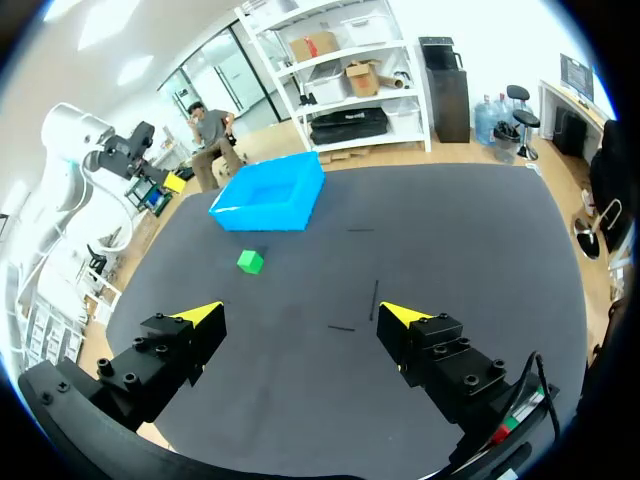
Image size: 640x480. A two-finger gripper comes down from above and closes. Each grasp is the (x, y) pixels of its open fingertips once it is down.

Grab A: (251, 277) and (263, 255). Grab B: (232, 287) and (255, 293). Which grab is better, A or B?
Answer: A

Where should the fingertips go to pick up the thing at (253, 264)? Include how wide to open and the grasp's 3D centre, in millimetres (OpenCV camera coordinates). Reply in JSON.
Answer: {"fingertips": [[242, 274], [265, 255]], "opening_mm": 55, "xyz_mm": [-100, 59, 375]}

